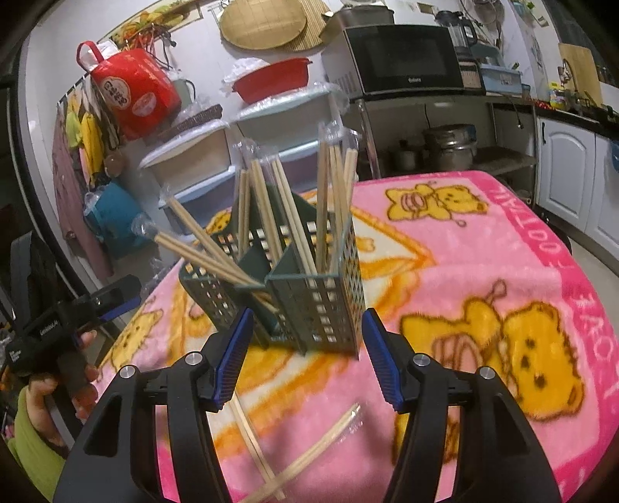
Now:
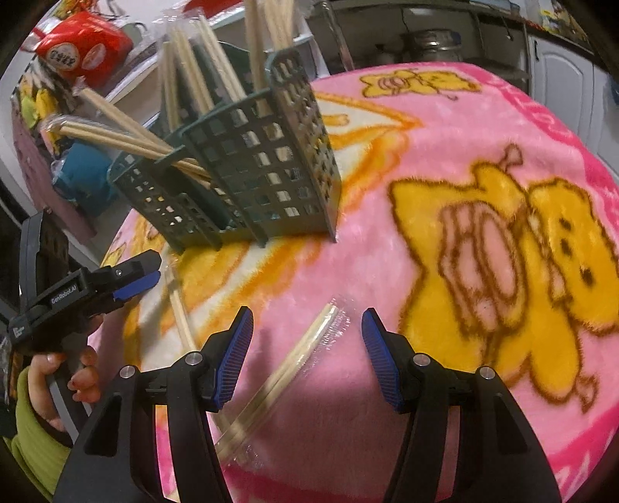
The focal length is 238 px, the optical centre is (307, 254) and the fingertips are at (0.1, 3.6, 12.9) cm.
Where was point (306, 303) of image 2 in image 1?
[336, 401]
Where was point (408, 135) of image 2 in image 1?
[420, 275]
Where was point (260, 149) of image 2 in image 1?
[317, 290]
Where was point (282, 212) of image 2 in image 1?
[324, 337]
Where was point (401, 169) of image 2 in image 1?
[411, 305]
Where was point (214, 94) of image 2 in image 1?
[280, 230]
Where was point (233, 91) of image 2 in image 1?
[303, 252]
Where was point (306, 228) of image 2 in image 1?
[339, 349]
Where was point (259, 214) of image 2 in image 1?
[307, 336]
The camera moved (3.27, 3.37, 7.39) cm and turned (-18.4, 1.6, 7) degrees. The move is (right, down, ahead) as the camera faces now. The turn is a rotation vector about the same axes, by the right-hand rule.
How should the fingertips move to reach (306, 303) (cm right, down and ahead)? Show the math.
Match in image 1: (336, 401)
Lens distortion: too large to triangulate
Depth by eye ≈ 14.3 cm
Right of the camera = (x − centre x) × depth ÷ focal length = (306 − 307) × 14.3 ÷ 238 = -0.1 cm
Down from the camera = (y − centre y) × depth ÷ focal length = (303 − 254) × 14.3 ÷ 238 = 2.9 cm
From the fingertips = (right, down, depth) − fingertips = (-0.1, 2.9, 14.3) − (0.1, 3.6, 12.9) = (-0.2, -0.7, 1.4) cm
If I closed now, would that point be between the fingertips? maybe
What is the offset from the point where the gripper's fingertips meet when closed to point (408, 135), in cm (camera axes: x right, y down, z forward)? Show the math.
Match in image 1: (420, 275)
Lens distortion: too large to triangulate
Depth by eye ≈ 18.7 cm
Right of the camera ≈ 9.4 cm
Down from the camera ≈ -11.0 cm
From the fingertips = (right, down, depth) − fingertips = (9.4, -11.0, 18.7) − (0.1, 3.6, 12.9) = (9.3, -14.6, 5.8) cm
If I closed now, would that point be between the fingertips? no
